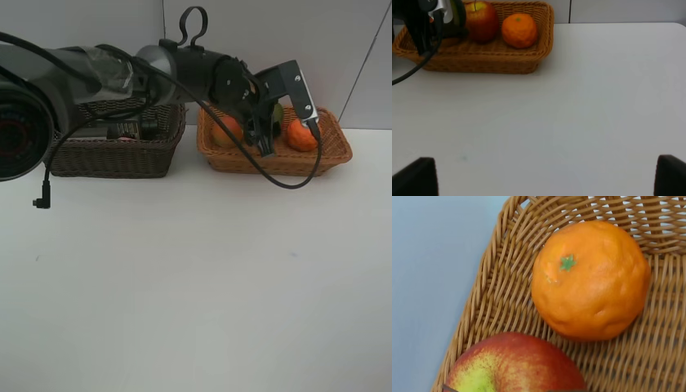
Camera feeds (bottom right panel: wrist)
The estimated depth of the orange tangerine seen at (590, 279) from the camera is 7.1 inches.
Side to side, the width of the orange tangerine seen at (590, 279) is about 2.5 inches.
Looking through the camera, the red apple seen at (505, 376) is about 6.7 inches away.
